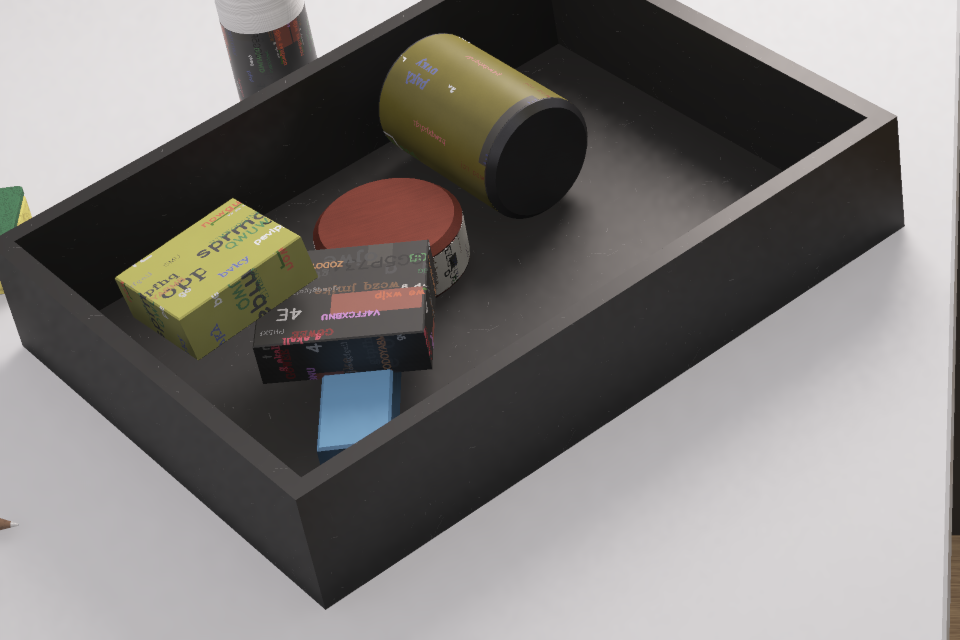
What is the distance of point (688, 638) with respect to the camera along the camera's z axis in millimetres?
1257

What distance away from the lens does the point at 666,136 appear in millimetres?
1563

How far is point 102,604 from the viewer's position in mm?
1336

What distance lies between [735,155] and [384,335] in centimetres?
27.2

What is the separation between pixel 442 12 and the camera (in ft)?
5.193

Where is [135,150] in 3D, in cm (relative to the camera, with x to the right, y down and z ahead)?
(-21.3, -10.5, 164.2)

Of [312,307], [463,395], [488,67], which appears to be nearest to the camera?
[463,395]

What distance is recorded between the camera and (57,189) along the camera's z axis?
1.623m

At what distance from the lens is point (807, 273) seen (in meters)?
1.433

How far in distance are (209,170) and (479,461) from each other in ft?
0.957

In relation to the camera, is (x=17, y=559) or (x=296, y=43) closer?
(x=17, y=559)

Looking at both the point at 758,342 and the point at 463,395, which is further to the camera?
the point at 758,342

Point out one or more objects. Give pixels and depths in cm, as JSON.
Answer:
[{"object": "can", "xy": [483, 125], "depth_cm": 148.4}]

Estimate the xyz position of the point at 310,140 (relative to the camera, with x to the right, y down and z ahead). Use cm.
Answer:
(-10.0, -10.5, 156.2)

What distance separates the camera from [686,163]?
1.539m

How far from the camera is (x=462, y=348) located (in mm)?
1442

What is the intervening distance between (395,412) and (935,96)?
39.6 centimetres

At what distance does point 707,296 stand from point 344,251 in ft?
0.651
